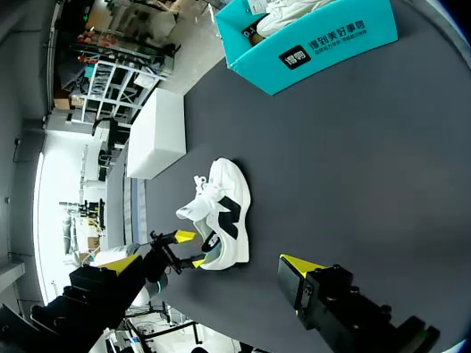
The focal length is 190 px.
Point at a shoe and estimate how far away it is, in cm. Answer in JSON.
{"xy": [217, 211], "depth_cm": 43.8}
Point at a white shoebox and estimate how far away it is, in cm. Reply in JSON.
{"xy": [157, 141], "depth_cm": 65.0}
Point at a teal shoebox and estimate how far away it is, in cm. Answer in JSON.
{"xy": [294, 59], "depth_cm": 29.5}
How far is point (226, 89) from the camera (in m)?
0.568
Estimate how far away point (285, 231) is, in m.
0.387
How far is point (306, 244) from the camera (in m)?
0.346
